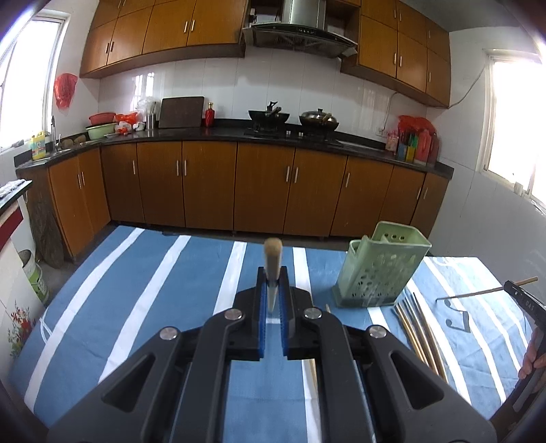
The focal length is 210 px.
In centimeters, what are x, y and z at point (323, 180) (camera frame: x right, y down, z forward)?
(36.2, -30.0, 143.1)

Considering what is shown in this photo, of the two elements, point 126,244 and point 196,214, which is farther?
point 196,214

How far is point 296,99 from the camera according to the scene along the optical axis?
1.64 m

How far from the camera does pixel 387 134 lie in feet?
5.91

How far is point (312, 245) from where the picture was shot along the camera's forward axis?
63.95 inches

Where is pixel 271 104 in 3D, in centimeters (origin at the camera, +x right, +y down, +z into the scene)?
(-0.5, -85.1, 133.6)

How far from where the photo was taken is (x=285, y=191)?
4.783 feet

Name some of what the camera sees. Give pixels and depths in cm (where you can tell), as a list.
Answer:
- black counter (239, 136): 127.5 cm
- bamboo chopstick (272, 254)
- green perforated utensil holder (378, 269): 28.6 cm

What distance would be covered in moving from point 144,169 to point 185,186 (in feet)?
1.17

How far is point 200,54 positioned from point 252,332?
1.98m

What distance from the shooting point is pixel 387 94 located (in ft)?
5.25

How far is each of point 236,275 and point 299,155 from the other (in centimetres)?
113.6

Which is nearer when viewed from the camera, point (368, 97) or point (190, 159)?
point (190, 159)

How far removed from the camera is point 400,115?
1.70 meters

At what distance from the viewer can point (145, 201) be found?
141.6 cm

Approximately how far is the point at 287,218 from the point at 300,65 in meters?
1.39

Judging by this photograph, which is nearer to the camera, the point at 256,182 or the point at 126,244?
the point at 126,244

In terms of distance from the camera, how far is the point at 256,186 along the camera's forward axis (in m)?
1.43
